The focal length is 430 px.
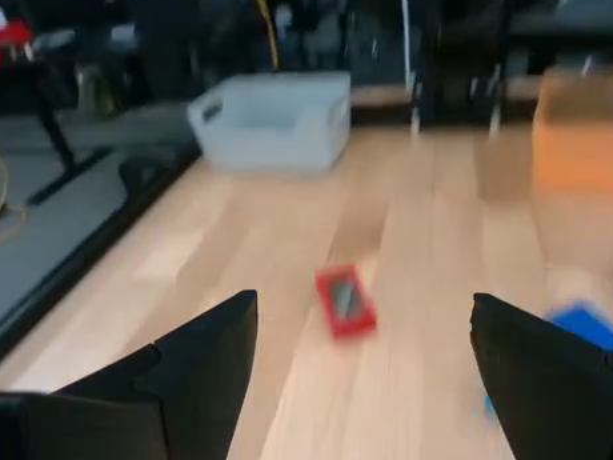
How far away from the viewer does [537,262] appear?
0.356 meters

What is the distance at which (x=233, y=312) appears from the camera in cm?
9.0

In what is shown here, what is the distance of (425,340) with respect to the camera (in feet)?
1.010

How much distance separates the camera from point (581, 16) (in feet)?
2.380

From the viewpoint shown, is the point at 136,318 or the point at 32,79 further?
the point at 32,79

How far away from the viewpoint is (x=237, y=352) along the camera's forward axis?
0.089 m

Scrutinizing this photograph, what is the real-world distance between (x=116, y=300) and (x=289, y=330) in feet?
0.569

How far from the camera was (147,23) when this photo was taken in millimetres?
2164

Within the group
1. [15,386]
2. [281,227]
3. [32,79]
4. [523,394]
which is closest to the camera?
[523,394]

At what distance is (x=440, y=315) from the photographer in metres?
0.326

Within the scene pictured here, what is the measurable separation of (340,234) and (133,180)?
1.043 feet

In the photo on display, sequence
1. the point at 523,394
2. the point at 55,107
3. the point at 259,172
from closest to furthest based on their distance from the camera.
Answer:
1. the point at 523,394
2. the point at 259,172
3. the point at 55,107

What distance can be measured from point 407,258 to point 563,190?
195 mm

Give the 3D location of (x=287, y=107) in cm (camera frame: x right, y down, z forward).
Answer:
(-2.8, -18.1, 64.0)

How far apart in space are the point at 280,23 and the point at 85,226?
1.598 m

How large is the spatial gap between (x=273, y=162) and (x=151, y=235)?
0.172 metres

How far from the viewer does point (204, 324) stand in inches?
3.31

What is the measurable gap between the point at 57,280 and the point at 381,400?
1.062ft

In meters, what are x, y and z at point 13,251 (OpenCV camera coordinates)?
(-1.460, 0.107, 2.189)

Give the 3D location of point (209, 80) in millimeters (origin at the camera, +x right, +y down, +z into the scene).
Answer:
(-663, -1027, 3002)

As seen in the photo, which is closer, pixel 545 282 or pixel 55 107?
pixel 545 282

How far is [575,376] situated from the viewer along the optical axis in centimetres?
6.6

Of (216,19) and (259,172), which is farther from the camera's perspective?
(216,19)
